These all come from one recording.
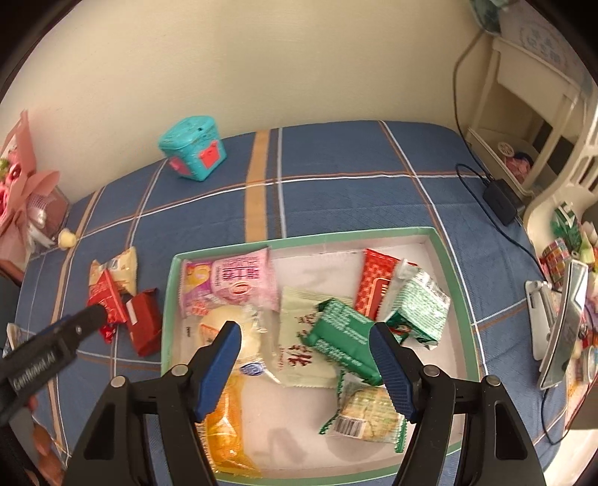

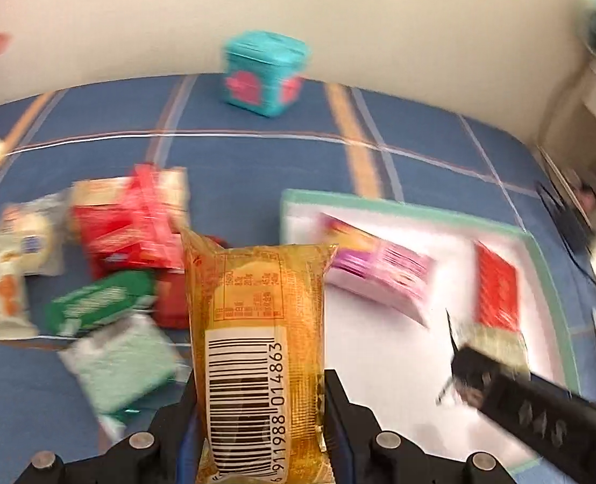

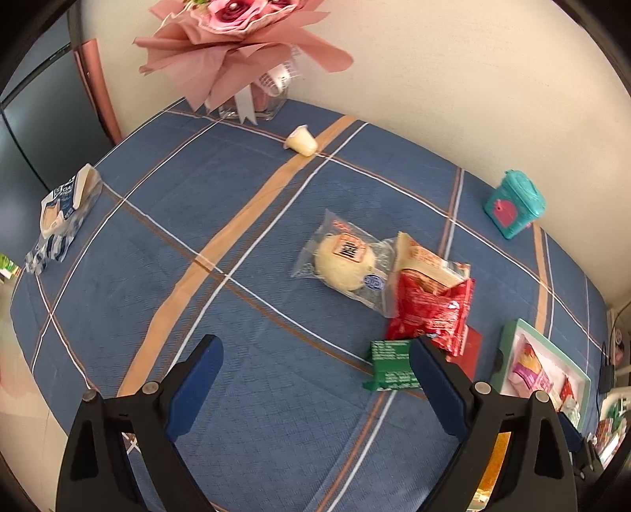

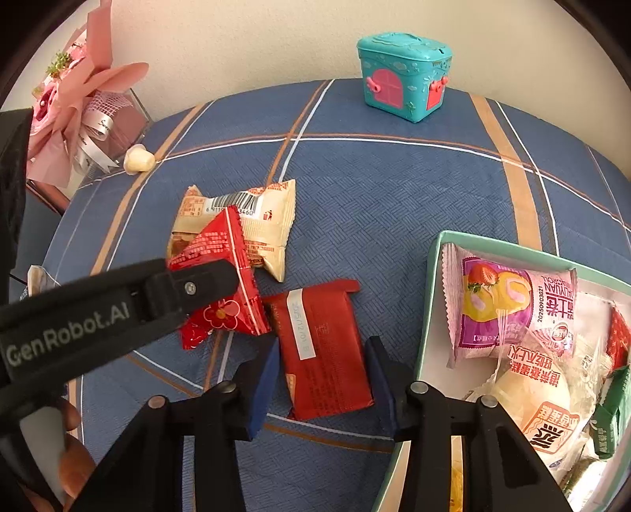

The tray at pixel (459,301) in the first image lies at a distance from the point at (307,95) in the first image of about 40.9 centimetres.
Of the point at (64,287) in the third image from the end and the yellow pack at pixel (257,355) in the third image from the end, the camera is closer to the yellow pack at pixel (257,355) in the third image from the end.
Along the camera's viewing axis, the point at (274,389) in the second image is 8.7 centimetres out.
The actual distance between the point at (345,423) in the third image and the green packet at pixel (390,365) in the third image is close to 6.9 centimetres.
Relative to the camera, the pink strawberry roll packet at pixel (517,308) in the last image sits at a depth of 8.8 centimetres.
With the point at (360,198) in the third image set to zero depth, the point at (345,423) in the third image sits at -10.8 centimetres.
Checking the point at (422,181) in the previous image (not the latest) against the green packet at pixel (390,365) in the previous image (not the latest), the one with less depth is the green packet at pixel (390,365) in the previous image (not the latest).
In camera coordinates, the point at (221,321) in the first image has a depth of 16.7 centimetres.
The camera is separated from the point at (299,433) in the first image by 16.6 centimetres.
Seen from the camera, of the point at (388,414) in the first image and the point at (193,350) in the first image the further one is the point at (193,350) in the first image.
